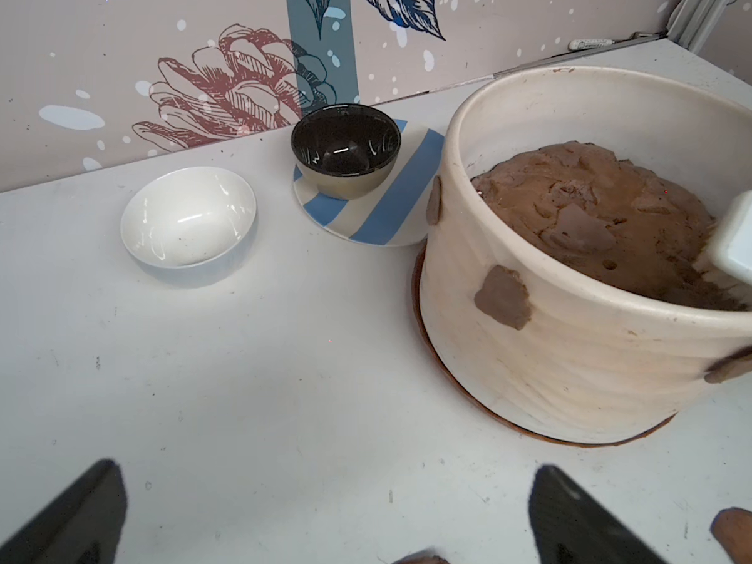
Which side would I find the small white bowl seen at (188, 217) on relative to my fingers, left or right? left
How far off is the cream ribbed ceramic pot seen at (610, 355) from the hand's fingertips, in millimeters? Just the number. 167
How far in front of the tool tip does the small white bowl seen at (188, 217) sit along the approach axis, ignoring sideways offset, in millimeters? Just the number. 321
What depth would a depth sensor at the camera report for the blue-striped plate seen at (381, 217), in millimeters? Just the number. 443
How much lateral travel brings the tool tip in line with the blue-striped plate seen at (381, 217), in millimeters? right: 54
